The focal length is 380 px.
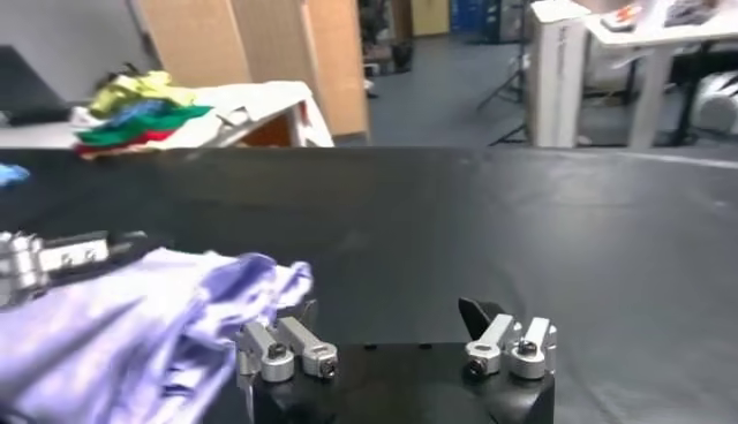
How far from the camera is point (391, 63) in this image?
4985 mm

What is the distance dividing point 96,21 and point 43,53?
59.2cm

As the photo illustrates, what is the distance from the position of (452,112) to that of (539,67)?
2119mm

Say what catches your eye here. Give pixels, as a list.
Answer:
- shirt (127, 333)

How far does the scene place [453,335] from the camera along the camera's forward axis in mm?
299

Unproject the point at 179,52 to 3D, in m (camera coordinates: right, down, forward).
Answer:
(-1.136, -0.985, 2.226)

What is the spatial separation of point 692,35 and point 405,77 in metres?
3.780

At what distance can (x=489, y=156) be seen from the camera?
55.2 centimetres

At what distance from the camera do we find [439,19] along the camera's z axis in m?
6.923

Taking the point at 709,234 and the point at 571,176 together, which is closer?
the point at 709,234

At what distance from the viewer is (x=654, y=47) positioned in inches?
40.33

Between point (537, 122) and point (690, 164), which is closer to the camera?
point (690, 164)

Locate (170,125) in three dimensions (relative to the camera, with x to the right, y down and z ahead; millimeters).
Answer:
(-483, -225, 904)

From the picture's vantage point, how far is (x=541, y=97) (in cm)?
114.2

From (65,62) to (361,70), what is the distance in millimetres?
2506

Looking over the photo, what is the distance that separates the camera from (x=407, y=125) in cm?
314.0

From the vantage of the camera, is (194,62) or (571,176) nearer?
(571,176)

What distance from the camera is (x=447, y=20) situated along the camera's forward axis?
6.910 metres
